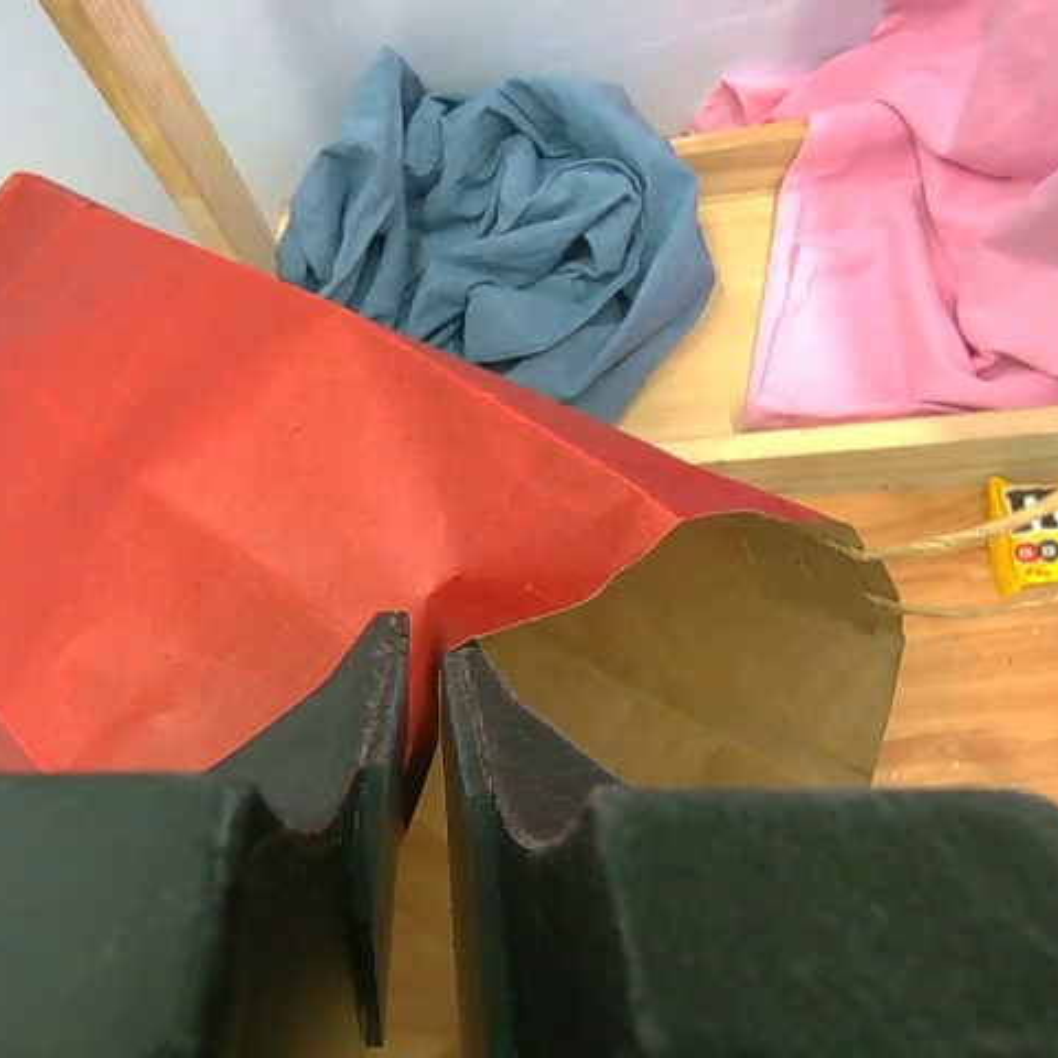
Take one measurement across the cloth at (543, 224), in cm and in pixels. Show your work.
True size ~ 22.6 cm
Endpoints: (342, 137), (706, 296)
Apparent size = sqrt((706 - 342)**2 + (296 - 137)**2) = 397 px
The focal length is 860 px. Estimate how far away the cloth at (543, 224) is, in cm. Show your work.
Depth = focal length * true size / apparent size = 860 * 22.6 / 397 = 49.0 cm
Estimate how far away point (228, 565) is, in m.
0.177
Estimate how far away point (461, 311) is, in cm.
51.8
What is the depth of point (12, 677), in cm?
18.2
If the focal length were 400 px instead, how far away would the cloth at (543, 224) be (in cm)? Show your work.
Depth = focal length * true size / apparent size = 400 * 22.6 / 397 = 22.8 cm
